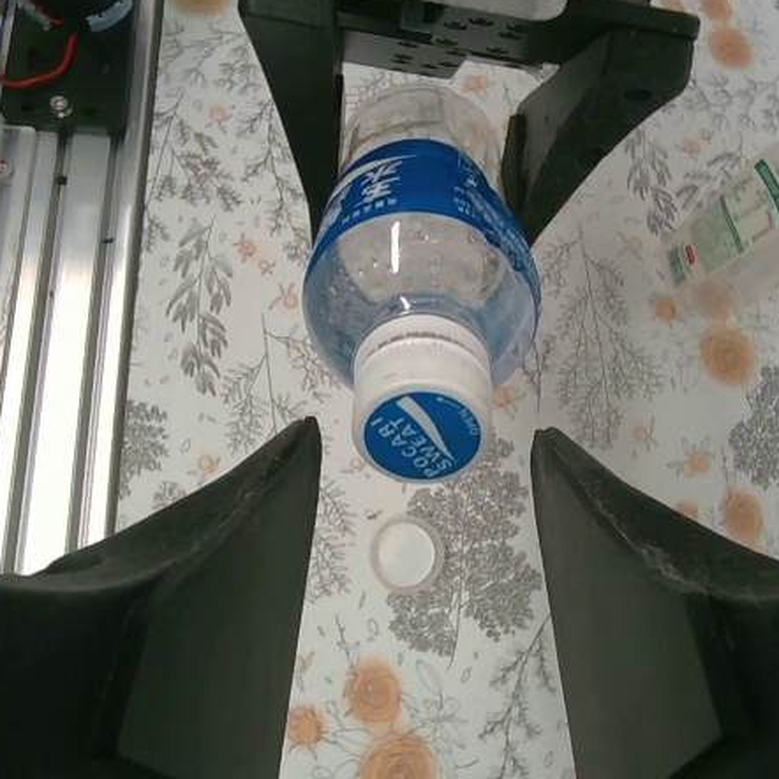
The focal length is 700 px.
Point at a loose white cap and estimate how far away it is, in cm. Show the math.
Position in the image: (406, 554)
Edge pixels: (407, 515), (407, 591)
Span in pixels = 591 − 515 = 76 px
True span ≈ 4.1 cm
Distance = focal length × true span ÷ span in pixels = 700 × 4.1 ÷ 76 = 37.8 cm
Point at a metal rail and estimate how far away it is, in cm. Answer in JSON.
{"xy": [25, 284], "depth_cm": 39.4}
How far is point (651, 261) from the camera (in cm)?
47.7
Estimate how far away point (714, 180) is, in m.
0.508
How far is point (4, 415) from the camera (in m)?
0.372
